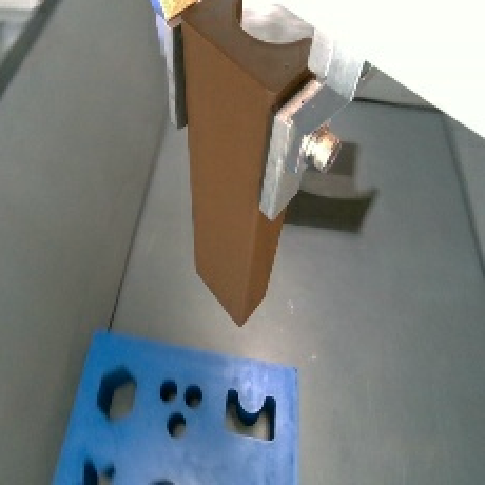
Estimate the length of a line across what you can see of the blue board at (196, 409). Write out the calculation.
Physical size ≈ 22.8 cm
Edge pixels: (74, 409), (296, 409)
Apparent size = 296 - 74 = 222 px
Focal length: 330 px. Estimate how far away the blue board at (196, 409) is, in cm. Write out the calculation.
Distance = focal length · physical size / apparent size = 330 · 22.8 / 222 = 33.9 cm
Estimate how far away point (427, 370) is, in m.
0.398
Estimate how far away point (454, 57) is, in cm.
6.3
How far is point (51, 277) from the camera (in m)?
0.381
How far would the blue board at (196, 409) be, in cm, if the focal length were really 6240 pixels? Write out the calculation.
Distance = focal length · physical size / apparent size = 6240 · 22.8 / 222 = 640.9 cm
